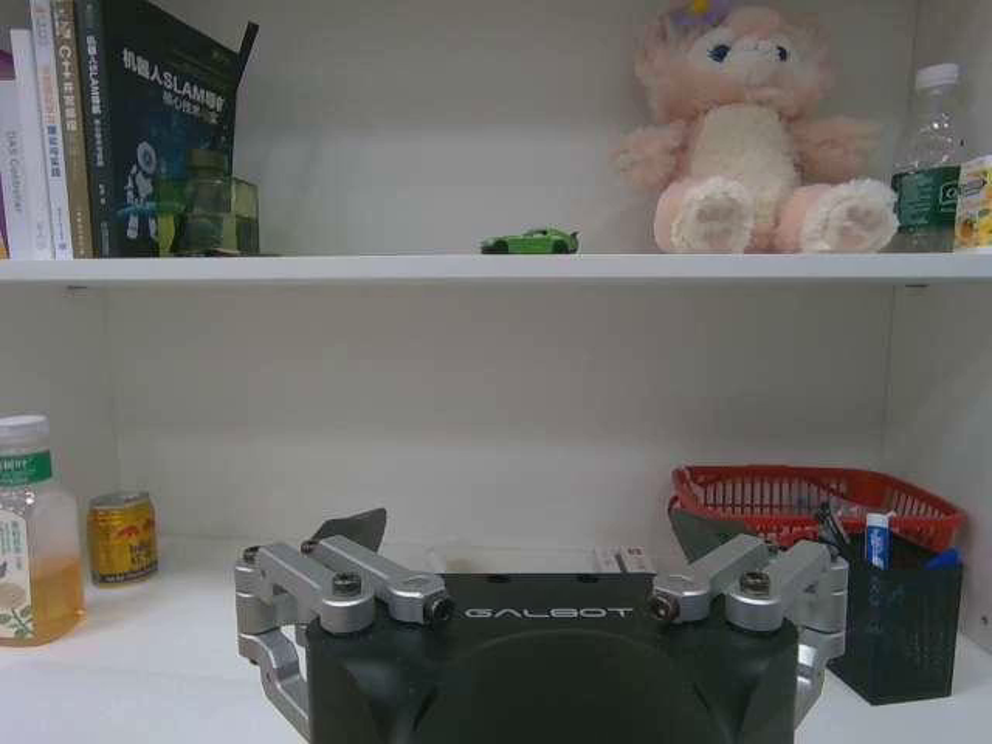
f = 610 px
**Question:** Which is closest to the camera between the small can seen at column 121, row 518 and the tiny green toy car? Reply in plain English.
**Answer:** Of the two, the small can seen at column 121, row 518 and the tiny green toy car, the one nearest the camera is the tiny green toy car.

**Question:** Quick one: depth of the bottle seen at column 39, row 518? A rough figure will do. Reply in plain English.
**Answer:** Looking through the camera, the bottle seen at column 39, row 518 is about 541 mm away.

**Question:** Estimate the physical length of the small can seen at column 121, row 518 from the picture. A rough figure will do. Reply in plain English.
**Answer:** Measured along its longest side, the small can seen at column 121, row 518 is about 97 mm.

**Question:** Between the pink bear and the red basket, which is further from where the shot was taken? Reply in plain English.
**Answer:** Of the red basket and the pink bear, the one with the larger depth is the red basket.

